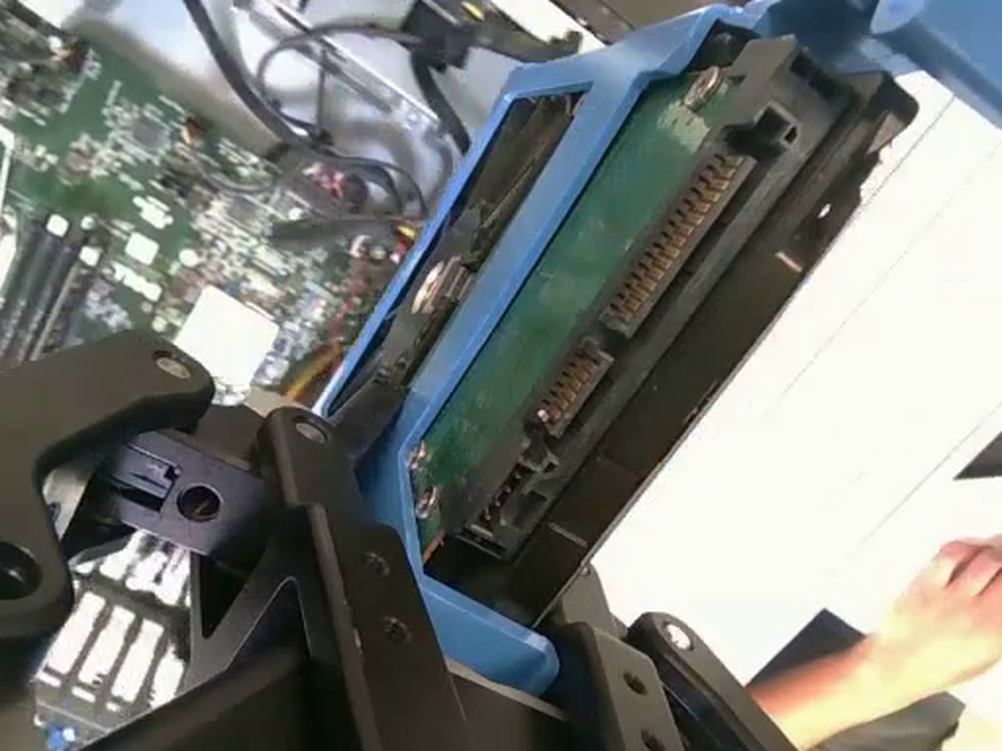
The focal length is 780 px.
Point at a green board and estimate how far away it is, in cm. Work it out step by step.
Pixel: (648, 165)
Edge pixels: (437, 493), (685, 107)
Span in pixels = √((685 − 437)² + (493 − 107)²) = 459 px
True span ≈ 6.9 cm
Depth = focal length × true span ÷ span in pixels = 780 × 6.9 ÷ 459 = 11.7 cm
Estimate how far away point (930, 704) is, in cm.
105.1
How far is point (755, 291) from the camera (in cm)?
10.7
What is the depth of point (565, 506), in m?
0.119
